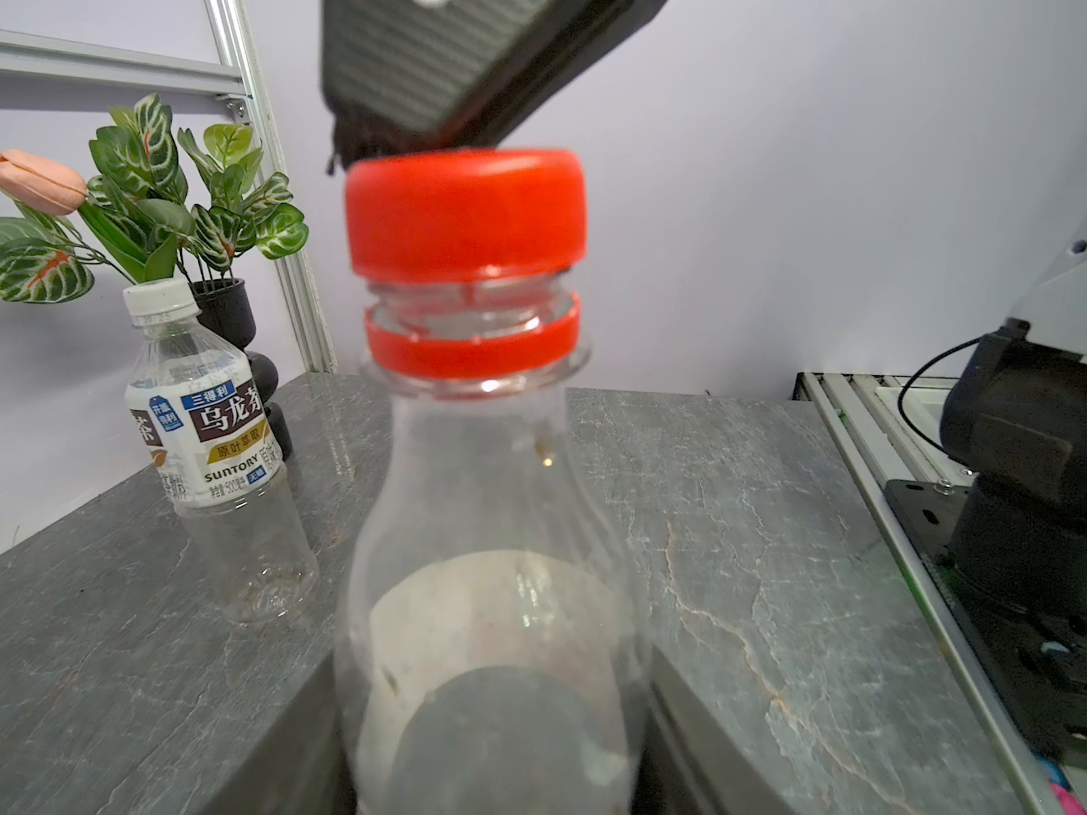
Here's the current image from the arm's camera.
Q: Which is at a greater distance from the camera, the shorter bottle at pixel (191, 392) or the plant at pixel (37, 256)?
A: The plant
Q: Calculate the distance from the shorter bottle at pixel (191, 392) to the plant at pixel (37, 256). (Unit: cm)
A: 26.9 cm
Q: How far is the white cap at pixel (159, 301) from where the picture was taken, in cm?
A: 23.5 cm
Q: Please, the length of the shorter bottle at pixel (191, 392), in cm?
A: 21.4 cm
